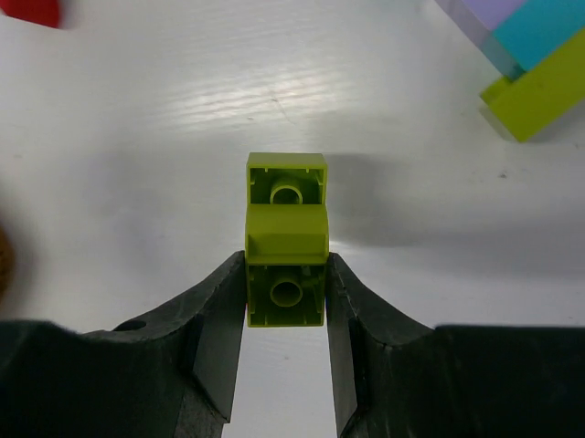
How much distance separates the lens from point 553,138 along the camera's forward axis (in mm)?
151

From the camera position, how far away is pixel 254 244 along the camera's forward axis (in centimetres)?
13.4

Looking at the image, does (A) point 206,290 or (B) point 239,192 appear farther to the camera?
(B) point 239,192

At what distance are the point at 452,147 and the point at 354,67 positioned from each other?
59mm

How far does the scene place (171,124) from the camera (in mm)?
209

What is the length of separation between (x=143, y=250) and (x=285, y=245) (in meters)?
0.147

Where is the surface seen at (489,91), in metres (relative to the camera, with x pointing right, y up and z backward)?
(0.070, 0.046, -0.131)

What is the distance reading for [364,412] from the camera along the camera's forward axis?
0.067 m

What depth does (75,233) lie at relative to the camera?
0.258 m

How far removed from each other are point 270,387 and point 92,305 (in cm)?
15.0

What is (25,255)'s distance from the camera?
0.930 ft

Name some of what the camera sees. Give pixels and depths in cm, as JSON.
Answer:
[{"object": "lime-green brick", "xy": [286, 237], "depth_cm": 13.4}]

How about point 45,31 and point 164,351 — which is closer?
point 164,351

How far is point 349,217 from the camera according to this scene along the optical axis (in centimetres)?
18.8

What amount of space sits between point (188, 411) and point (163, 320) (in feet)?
0.065

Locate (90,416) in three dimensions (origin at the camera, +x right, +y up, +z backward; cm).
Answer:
(-2.6, -2.5, -4.5)

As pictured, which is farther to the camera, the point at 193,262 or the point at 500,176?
the point at 193,262

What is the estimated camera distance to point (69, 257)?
0.876 feet
